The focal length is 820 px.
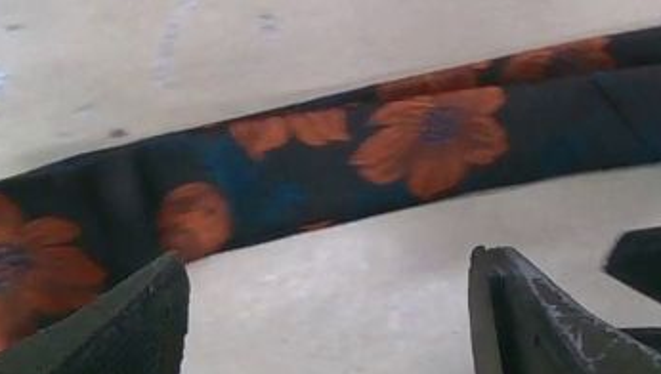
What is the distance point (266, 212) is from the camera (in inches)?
8.70

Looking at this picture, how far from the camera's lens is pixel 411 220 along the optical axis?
0.248 meters

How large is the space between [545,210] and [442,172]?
47mm

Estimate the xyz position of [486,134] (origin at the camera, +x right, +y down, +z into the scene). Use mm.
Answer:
(45, -15, 232)

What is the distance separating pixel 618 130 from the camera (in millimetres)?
245

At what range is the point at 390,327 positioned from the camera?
0.253m

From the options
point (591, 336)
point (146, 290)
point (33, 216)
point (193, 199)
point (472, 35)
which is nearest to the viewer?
point (591, 336)

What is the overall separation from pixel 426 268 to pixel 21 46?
0.427ft

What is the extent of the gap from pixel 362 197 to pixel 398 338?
0.052 meters

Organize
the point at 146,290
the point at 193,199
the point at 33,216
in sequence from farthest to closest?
the point at 193,199, the point at 33,216, the point at 146,290

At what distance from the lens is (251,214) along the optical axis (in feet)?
0.719

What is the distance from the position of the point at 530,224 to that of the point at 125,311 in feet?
0.561

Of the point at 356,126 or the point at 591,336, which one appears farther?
the point at 356,126

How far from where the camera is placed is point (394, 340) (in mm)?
254

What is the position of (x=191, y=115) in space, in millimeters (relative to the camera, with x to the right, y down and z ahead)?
(-37, -20, 224)

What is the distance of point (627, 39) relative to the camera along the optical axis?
9.87 inches

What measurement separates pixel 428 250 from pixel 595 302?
64mm

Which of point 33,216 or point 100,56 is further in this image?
point 100,56

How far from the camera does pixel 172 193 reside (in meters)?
0.210

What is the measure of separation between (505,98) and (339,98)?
48 mm

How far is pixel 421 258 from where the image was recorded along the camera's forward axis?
25.1 centimetres

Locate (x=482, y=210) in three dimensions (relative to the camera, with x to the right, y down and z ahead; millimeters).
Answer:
(47, 7, 253)

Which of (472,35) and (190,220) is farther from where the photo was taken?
(472,35)
